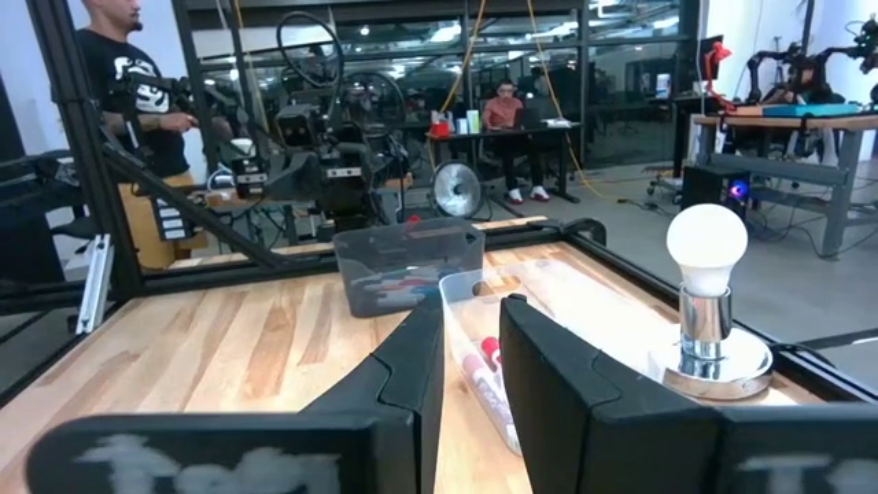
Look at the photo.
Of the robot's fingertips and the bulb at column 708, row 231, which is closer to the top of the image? the bulb at column 708, row 231
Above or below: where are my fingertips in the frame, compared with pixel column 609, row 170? below
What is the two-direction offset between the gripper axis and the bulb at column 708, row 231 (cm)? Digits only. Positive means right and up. (20.7, -6.0)
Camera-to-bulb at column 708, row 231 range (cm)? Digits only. 35.6
